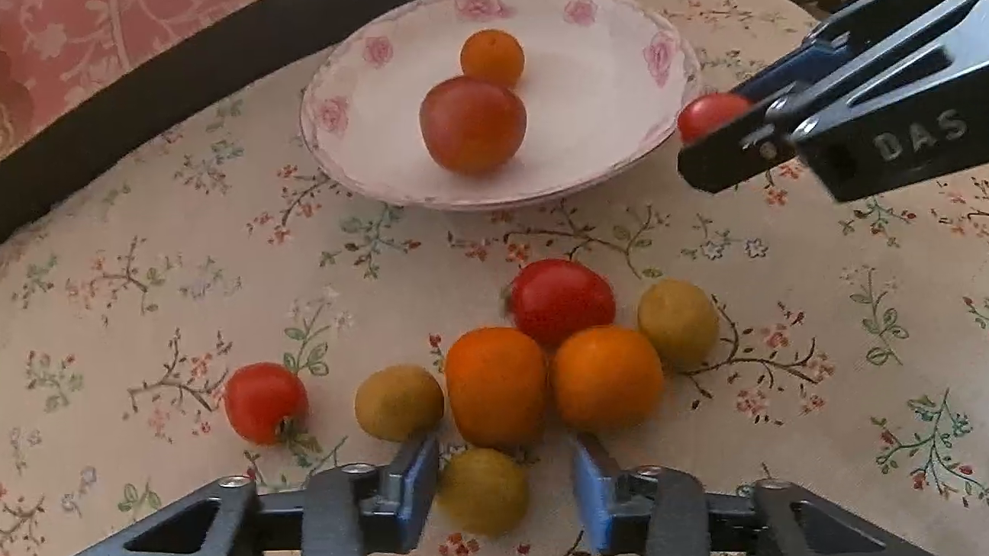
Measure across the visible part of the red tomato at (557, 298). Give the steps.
True size: about 3.4 cm
Endpoints: (511, 319), (605, 278)
Size in pixels = sqrt((605 - 511)^2 + (319 - 278)^2) = 103 px
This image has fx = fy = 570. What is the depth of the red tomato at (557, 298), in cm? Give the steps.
Distance from the camera = focal length * true size / size in pixels = 570 * 3.4 / 103 = 18.8 cm
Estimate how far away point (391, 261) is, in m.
0.23
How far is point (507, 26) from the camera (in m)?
0.29
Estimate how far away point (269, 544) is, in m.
0.09
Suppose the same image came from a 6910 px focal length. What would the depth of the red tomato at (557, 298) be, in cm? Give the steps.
Distance from the camera = focal length * true size / size in pixels = 6910 * 3.4 / 103 = 228.1 cm
